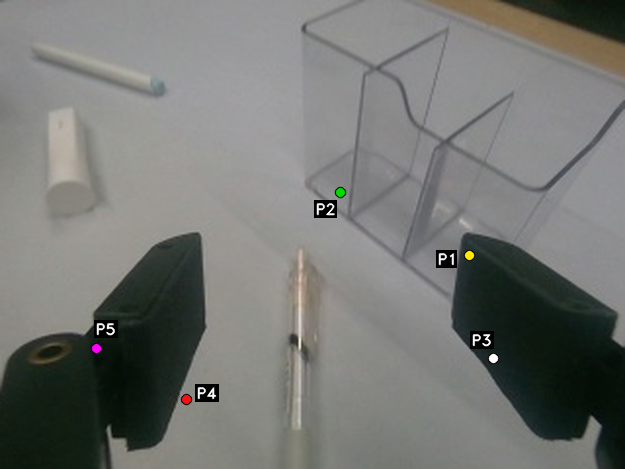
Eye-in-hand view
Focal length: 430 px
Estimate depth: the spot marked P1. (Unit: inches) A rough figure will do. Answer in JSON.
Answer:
{"result_in": 4}
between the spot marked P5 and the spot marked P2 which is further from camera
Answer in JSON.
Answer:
{"result": "spot marked P2"}
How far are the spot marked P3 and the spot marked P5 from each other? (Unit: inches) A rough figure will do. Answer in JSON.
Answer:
{"result_in": 3}
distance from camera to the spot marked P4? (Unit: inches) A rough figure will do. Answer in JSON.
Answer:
{"result_in": 7}
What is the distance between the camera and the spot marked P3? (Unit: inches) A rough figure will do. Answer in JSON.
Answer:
{"result_in": 3}
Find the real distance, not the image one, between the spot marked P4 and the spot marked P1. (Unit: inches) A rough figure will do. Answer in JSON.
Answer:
{"result_in": 6}
